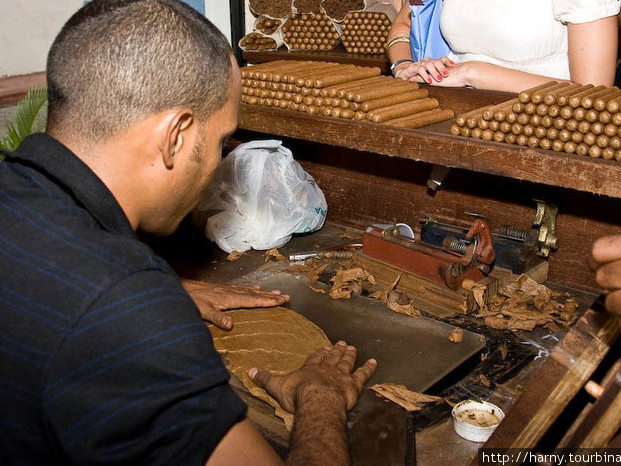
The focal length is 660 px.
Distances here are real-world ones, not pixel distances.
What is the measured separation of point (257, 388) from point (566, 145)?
1.34m

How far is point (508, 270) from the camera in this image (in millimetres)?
2822

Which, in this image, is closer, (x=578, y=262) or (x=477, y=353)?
(x=477, y=353)

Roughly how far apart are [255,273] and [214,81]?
1.55m

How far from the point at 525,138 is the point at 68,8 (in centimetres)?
658

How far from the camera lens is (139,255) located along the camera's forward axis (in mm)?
1253

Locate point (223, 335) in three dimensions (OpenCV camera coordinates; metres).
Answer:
(-0.31, 0.37, 2.36)

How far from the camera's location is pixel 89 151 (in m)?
1.39

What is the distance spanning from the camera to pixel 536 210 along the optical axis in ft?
9.40

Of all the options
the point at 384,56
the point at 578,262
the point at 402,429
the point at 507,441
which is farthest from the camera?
the point at 384,56

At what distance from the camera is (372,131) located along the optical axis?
2.74 m

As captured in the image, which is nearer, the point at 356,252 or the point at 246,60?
the point at 356,252

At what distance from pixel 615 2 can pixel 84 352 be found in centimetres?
245

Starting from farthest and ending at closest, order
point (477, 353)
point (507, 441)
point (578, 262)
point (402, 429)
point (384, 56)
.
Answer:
point (384, 56) > point (578, 262) > point (477, 353) > point (402, 429) > point (507, 441)

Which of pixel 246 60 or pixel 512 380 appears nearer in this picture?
pixel 512 380

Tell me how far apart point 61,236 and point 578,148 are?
1775 mm

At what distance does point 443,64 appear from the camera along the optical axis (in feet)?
10.5

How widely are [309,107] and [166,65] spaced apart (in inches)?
64.0

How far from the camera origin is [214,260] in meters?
3.16

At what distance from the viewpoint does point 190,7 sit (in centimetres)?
156

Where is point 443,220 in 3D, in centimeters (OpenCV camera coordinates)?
(63, -6, 316)

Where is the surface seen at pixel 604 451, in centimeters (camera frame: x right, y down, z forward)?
(51, 38, 115)

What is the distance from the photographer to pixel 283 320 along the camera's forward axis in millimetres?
2440
